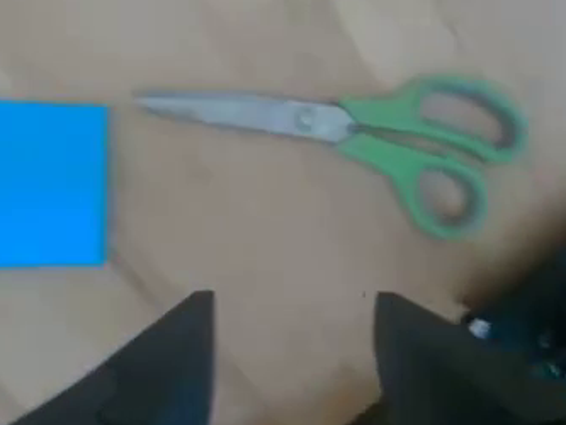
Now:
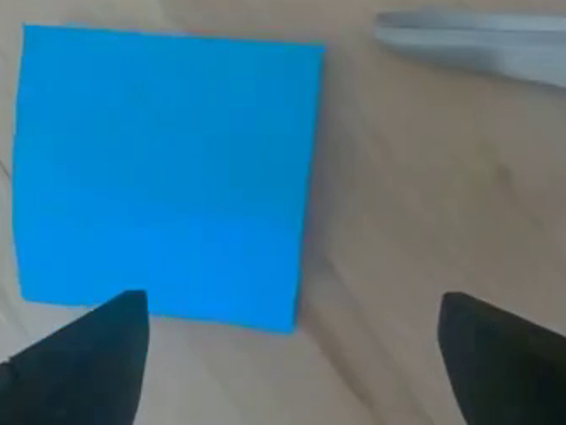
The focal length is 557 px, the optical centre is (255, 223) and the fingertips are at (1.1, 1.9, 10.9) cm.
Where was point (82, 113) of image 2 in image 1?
out of view
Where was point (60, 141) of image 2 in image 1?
out of view
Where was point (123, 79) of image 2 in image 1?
out of view
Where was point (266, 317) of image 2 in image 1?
[85, 257]
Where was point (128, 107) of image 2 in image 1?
[0, 141]
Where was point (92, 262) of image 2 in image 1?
out of view
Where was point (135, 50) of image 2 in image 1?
[0, 108]
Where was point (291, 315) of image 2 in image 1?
[100, 255]
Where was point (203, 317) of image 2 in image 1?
[49, 258]
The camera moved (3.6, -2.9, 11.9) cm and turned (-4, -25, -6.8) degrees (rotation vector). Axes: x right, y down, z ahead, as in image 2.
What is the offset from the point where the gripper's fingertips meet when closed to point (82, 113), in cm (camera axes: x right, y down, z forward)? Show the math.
Same point in image 1: out of view, so can't triangulate
Depth by eye ≈ 13.2 cm
Right of the camera = (x − centre x) × depth ÷ focal length = (82 − 255) × 13.2 ÷ 557 = -4.1 cm
Down from the camera = (y − centre y) × depth ÷ focal length = (113 − 223) × 13.2 ÷ 557 = -2.6 cm
From the fingertips = (right, down, depth) − fingertips = (-4.1, -2.6, 13.2) − (1.1, 1.9, 10.9) = (-5.2, -4.5, 2.3) cm
Is that point where the fingertips would close? no
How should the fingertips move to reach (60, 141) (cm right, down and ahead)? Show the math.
Same point in image 1: out of view, so can't triangulate
Depth by eye ≈ 13.4 cm
Right of the camera = (x − centre x) × depth ÷ focal length = (60 − 255) × 13.4 ÷ 557 = -4.7 cm
Down from the camera = (y − centre y) × depth ÷ focal length = (141 − 223) × 13.4 ÷ 557 = -2.0 cm
From the fingertips = (right, down, depth) − fingertips = (-4.7, -2.0, 13.4) − (1.1, 1.9, 10.9) = (-5.8, -3.9, 2.5) cm
Is that point where the fingertips would close? no
